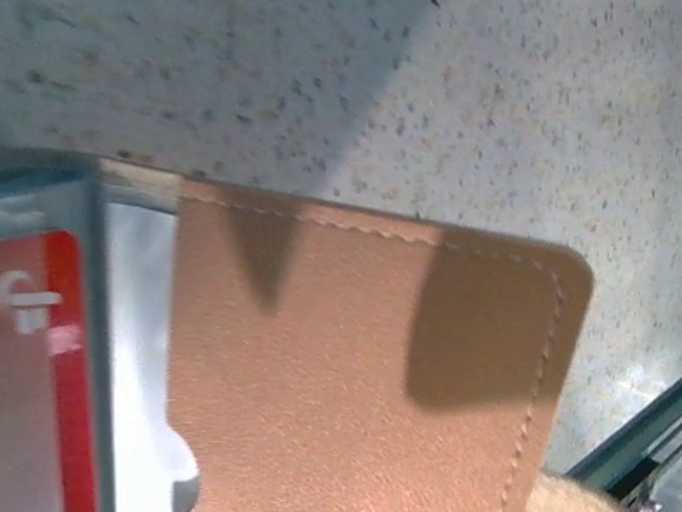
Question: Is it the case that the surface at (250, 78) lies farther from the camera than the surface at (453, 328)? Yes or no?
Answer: Yes.

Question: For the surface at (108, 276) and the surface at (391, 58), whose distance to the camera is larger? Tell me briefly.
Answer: Farther: the surface at (391, 58)

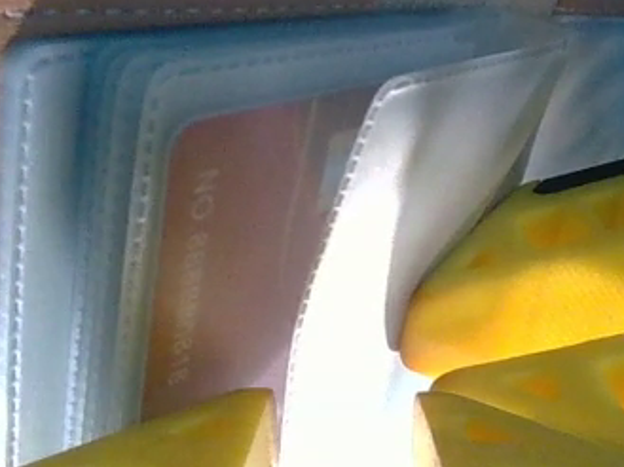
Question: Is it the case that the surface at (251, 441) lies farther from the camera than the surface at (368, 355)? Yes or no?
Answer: No.

